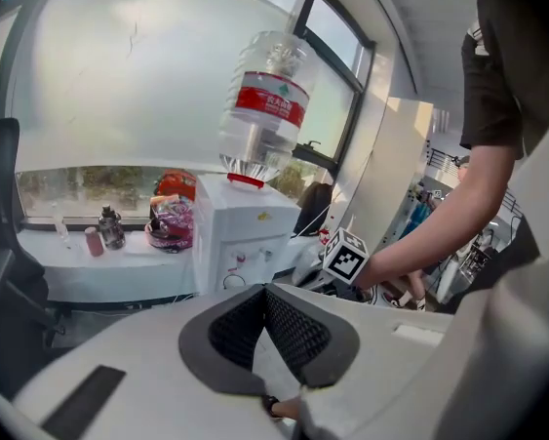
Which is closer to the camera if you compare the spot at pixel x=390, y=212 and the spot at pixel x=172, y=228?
The spot at pixel x=172, y=228, it seems.

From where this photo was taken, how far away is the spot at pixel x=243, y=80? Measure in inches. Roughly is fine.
Estimated at 11in.

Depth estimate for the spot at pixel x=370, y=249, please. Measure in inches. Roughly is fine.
The spot at pixel x=370, y=249 sits about 47in away.

